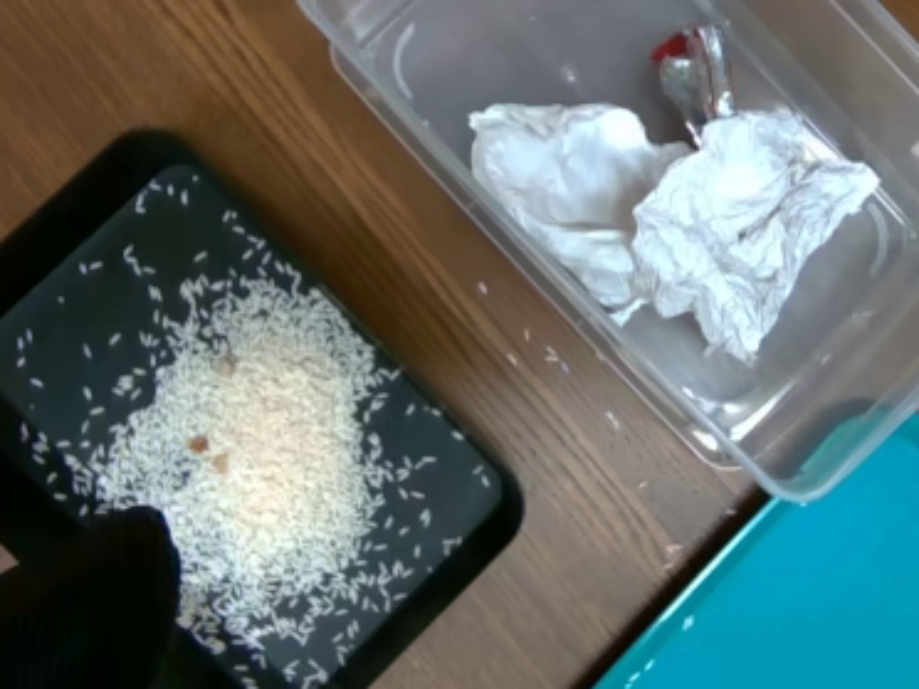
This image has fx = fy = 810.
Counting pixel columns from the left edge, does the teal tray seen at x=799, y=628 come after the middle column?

Yes.

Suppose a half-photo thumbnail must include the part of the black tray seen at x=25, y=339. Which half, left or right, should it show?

Left.

